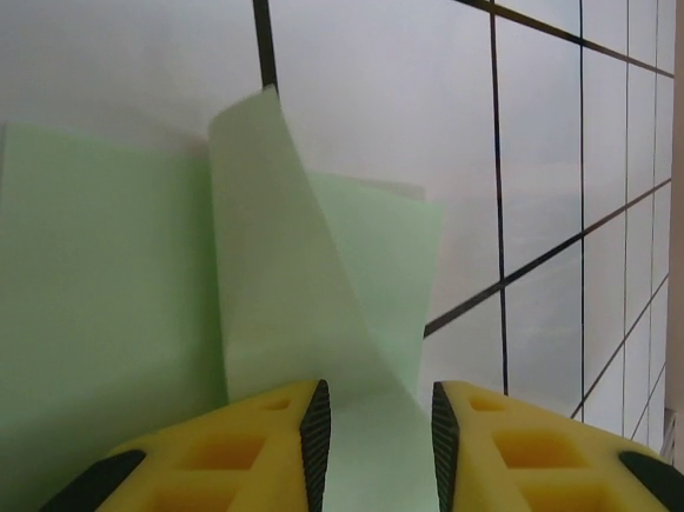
<question>From the tips of the fingers, how far is it to the sheet seen at (107, 288) (inches)? Leave out the unit.</question>
<answer>2.1</answer>
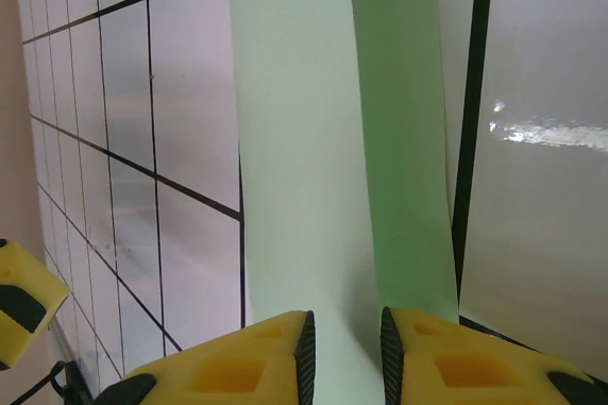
<question>From the tips of the fingers, how far is it to the sheet seen at (319, 130) (inches)? Leave out the unit.</question>
<answer>2.3</answer>
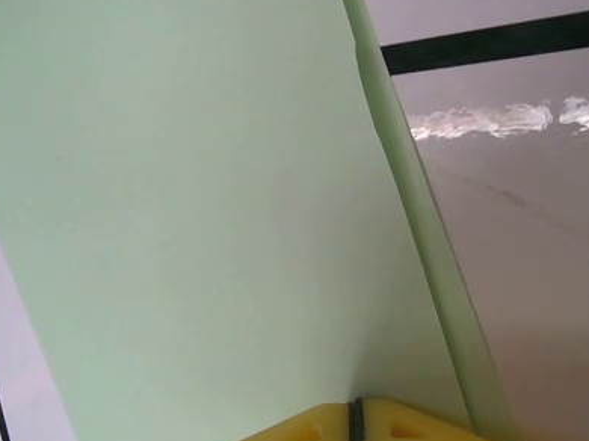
<question>From the tips of the fingers, how far is it to the paper seen at (166, 151) (inches)? Leave out the unit.</question>
<answer>2.2</answer>
